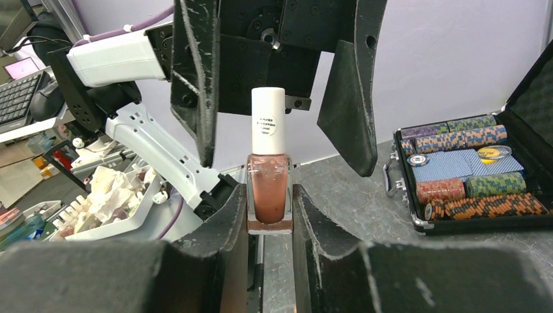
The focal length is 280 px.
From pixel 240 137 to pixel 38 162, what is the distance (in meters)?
4.826

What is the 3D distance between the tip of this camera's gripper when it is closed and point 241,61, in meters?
0.088

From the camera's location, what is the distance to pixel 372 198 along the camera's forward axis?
0.547 meters

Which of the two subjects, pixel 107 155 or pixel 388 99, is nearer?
pixel 388 99

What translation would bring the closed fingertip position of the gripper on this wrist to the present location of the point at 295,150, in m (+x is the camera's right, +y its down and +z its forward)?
(0.058, -0.037, 0.648)

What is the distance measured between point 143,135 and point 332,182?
396mm

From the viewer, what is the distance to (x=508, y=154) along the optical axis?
0.487 meters

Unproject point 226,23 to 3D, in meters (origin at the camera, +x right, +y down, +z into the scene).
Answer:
(-0.031, -0.085, 0.177)

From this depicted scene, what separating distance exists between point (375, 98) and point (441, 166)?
27.1 centimetres

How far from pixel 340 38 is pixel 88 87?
38.6 centimetres

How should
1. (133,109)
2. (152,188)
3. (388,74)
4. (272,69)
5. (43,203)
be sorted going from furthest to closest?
(43,203), (152,188), (388,74), (133,109), (272,69)

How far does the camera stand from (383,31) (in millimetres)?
641

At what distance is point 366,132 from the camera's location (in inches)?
5.78

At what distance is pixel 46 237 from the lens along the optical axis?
2415 mm

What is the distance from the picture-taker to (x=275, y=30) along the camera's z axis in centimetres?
18.4

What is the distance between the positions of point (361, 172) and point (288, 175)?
0.047 m

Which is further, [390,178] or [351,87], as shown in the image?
[390,178]

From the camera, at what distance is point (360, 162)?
150 millimetres

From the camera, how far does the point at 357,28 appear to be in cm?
16.3

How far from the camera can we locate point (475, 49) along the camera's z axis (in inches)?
25.94

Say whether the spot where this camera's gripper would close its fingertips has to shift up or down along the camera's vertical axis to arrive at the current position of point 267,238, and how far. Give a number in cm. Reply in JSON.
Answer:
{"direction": "down", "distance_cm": 14.2}

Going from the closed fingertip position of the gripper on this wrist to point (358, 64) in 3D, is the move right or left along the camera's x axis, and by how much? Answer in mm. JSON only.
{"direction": "right", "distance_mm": 49}

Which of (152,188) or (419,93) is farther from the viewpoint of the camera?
(152,188)

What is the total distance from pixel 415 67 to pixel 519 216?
0.427 metres

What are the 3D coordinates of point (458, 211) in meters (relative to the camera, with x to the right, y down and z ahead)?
(0.273, 0.080, 0.415)

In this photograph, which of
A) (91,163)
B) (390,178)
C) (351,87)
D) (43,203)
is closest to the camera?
(351,87)

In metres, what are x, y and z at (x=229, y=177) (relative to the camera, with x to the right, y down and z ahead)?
(-0.078, 0.034, 0.486)
